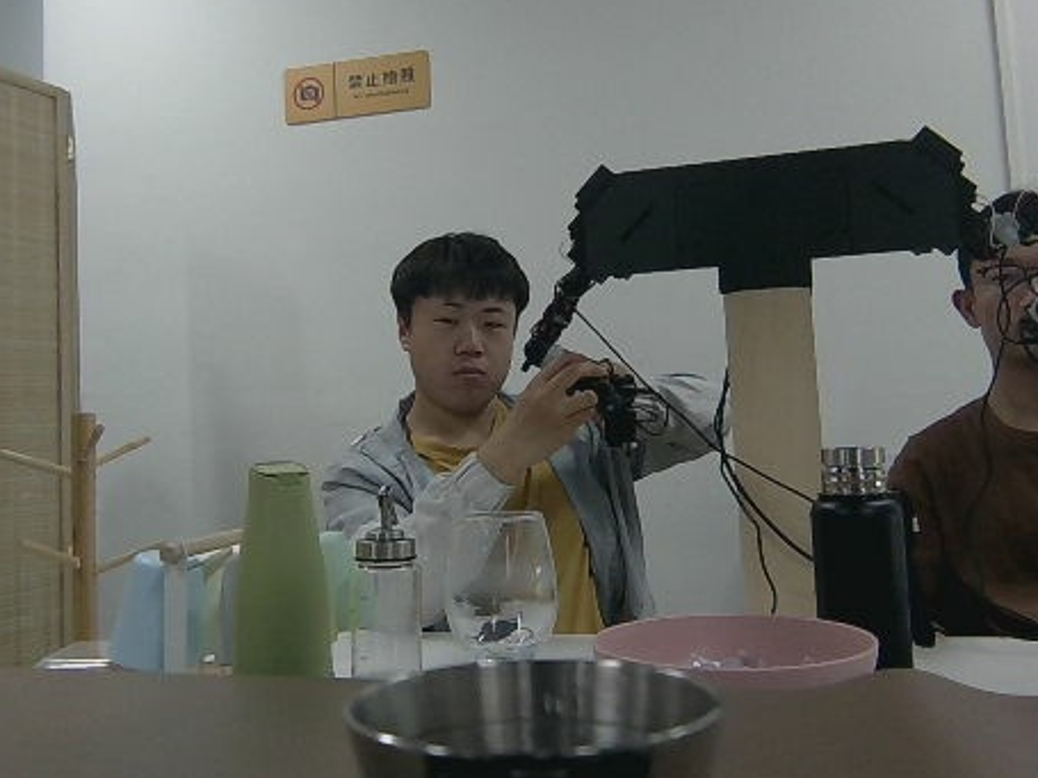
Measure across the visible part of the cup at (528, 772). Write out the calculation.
Actual size: about 4.1 cm
Edge pixels: (361, 772), (708, 772)
Size in pixels = 708 - 361 = 347 px
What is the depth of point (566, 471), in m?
1.59
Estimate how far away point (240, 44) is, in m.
2.86
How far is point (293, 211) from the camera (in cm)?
277.8
